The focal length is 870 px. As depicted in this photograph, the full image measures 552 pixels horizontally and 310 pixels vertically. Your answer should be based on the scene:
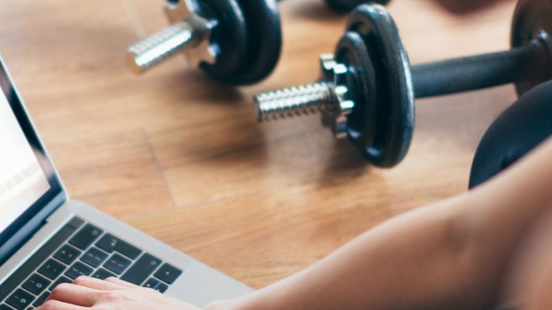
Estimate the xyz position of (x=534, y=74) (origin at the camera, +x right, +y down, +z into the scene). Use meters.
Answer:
(0.30, -0.09, 1.06)

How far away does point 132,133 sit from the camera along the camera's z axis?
3.46ft

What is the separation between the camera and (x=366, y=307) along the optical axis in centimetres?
65

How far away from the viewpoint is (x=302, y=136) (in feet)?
3.57

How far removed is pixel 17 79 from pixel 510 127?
62 cm

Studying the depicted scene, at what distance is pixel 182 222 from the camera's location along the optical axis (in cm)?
96

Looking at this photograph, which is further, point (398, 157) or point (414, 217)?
point (398, 157)

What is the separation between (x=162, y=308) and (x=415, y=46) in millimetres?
653

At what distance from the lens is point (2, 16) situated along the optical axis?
1.17 meters

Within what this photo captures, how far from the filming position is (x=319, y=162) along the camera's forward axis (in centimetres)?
106

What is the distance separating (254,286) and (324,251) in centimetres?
10

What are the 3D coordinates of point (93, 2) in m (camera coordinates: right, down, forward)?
(-0.26, -0.21, 1.22)

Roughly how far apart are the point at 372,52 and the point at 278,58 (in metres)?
0.14

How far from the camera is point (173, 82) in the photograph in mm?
1134

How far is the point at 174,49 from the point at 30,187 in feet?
0.99

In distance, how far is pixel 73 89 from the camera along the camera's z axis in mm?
1088

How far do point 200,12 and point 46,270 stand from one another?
1.32ft

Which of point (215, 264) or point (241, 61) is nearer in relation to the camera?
point (215, 264)

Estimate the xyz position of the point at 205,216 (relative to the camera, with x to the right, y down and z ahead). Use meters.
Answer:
(-0.08, 0.07, 0.97)

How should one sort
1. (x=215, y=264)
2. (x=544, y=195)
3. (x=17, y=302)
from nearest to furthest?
(x=544, y=195) → (x=17, y=302) → (x=215, y=264)

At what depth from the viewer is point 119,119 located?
1.07m

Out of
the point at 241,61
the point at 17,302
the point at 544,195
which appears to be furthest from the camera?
the point at 241,61
